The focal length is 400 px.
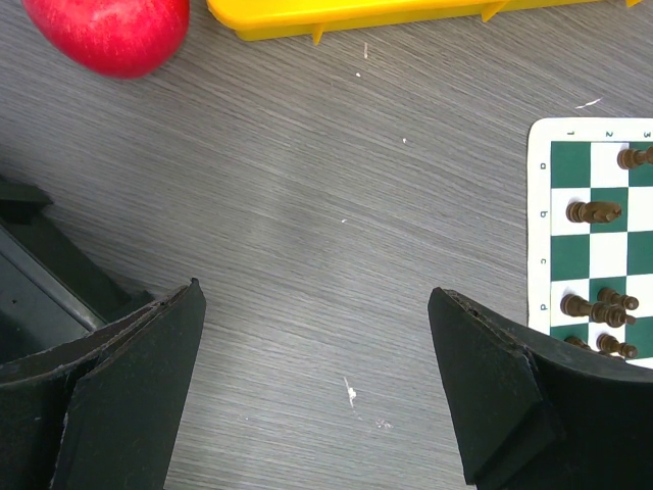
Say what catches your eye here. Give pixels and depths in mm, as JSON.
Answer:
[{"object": "red apple", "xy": [110, 34], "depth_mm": 193}]

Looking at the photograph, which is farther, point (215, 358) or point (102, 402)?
point (215, 358)

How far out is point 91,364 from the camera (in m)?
0.079

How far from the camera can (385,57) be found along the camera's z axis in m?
0.280

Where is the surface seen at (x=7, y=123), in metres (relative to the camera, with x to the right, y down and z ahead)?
(-0.192, -0.074, 0.238)

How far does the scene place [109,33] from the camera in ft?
0.631

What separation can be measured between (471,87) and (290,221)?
16.6 centimetres

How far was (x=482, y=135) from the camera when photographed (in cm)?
29.7

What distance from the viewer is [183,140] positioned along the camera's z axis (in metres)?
0.258

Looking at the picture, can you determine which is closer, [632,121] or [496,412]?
[496,412]

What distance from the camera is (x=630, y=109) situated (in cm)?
32.0

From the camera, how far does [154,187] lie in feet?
0.842

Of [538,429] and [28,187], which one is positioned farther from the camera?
[28,187]

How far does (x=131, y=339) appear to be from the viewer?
0.094 meters

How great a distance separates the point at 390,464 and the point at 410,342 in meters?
0.096

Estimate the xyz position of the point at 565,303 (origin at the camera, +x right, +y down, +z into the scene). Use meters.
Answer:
(0.191, 0.045, 0.318)

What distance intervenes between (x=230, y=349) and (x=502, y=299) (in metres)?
0.208

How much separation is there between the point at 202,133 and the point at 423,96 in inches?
6.17
